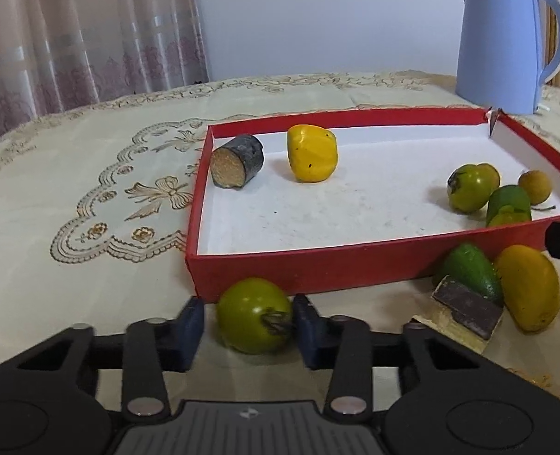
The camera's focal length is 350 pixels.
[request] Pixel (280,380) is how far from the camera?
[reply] 14 centimeters
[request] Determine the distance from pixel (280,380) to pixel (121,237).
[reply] 16 centimeters
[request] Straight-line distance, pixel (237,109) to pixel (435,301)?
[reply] 39 centimeters
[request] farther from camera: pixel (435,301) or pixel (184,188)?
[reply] Pixel (184,188)
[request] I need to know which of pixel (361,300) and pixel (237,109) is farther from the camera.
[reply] Pixel (237,109)
